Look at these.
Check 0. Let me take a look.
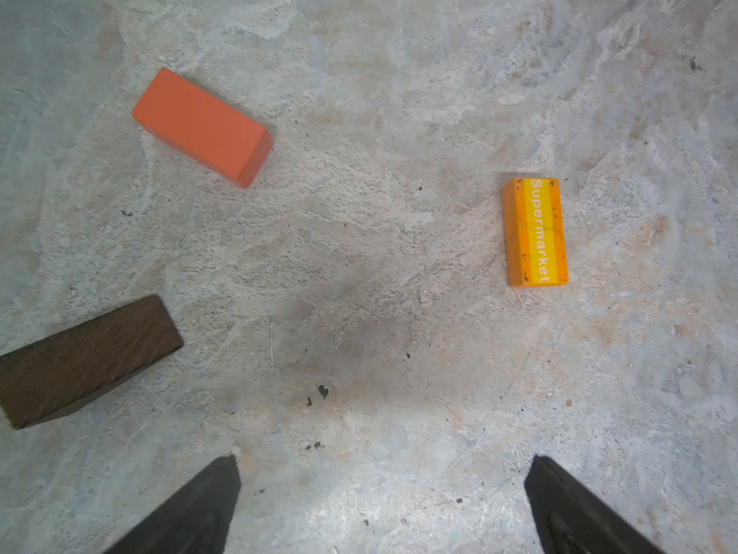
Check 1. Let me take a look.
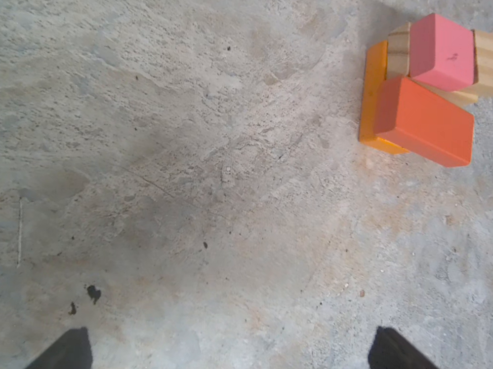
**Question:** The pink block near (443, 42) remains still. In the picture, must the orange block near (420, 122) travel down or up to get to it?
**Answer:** Up.

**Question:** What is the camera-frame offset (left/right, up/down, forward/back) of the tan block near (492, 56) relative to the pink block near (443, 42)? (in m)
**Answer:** Right: 0.038 metres, down: 0.002 metres, forward: 0.016 metres.

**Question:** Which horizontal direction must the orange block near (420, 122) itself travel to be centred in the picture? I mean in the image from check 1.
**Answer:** Left.

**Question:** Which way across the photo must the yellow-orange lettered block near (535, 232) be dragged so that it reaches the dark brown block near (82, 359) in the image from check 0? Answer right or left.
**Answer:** Left.

